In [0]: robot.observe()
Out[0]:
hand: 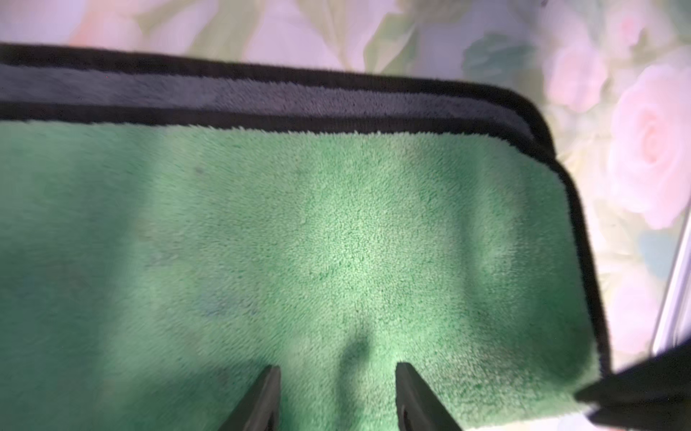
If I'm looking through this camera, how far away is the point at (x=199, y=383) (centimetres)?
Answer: 9.3
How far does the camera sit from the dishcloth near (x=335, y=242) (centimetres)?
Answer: 10.5
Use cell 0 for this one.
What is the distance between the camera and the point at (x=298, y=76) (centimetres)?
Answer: 10.2
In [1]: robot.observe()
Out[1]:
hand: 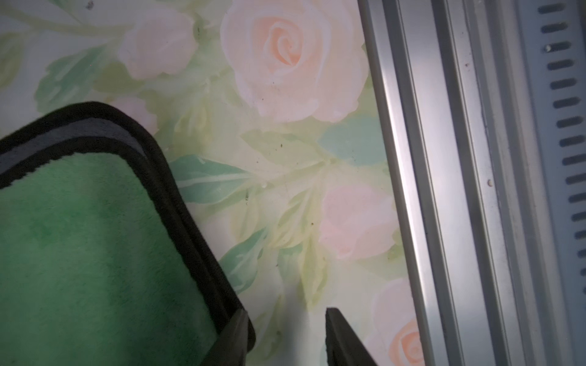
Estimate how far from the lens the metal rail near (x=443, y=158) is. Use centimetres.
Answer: 12.6
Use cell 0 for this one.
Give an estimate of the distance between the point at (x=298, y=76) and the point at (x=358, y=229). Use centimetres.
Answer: 6.6
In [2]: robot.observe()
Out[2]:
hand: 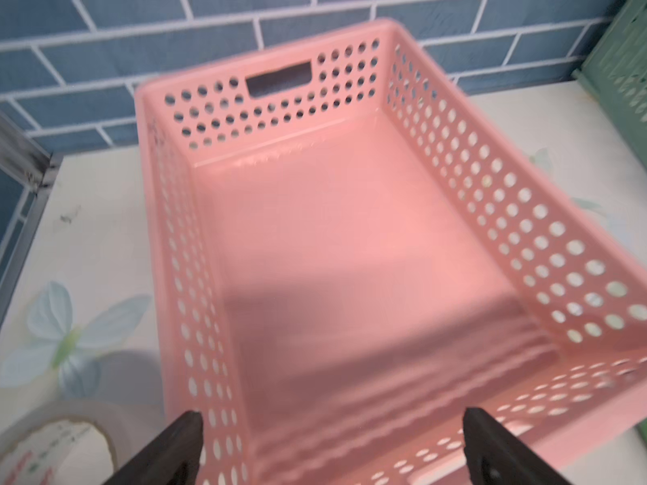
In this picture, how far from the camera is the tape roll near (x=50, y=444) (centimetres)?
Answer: 17.7
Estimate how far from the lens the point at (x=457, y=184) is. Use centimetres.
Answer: 24.4
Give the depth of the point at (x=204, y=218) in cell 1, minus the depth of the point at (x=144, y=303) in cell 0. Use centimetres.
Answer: 2.4
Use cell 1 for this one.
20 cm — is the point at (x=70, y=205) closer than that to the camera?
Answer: Yep.
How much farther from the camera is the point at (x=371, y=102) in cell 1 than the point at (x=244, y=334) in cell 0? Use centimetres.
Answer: 2.5
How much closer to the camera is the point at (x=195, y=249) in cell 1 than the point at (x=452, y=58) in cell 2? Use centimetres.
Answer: 21.3
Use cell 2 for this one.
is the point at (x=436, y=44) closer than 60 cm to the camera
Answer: Yep.
